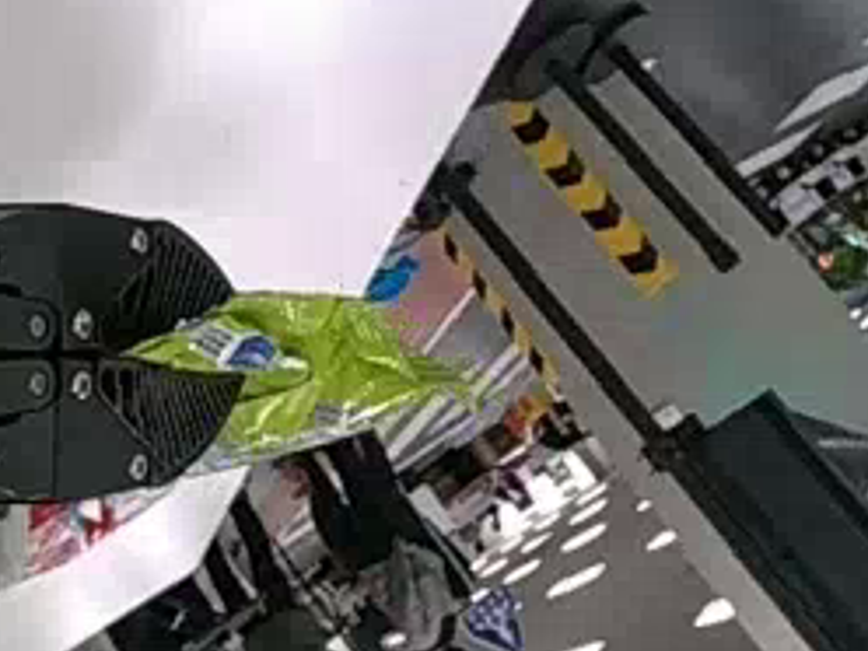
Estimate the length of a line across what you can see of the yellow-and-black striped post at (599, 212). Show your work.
Actual size ≈ 79.3 cm
Edge pixels: (508, 106), (664, 286)
Apparent size = √((664 - 508)² + (286 - 106)²) = 238 px
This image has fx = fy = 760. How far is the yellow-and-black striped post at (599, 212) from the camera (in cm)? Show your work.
Depth = focal length × actual size / apparent size = 760 × 79.3 / 238 = 253.2 cm
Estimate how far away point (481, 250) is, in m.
2.883
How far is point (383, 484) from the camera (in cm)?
507.1
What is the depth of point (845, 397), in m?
2.584
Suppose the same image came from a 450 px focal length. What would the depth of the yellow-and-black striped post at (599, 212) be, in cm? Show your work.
Depth = focal length × actual size / apparent size = 450 × 79.3 / 238 = 149.9 cm
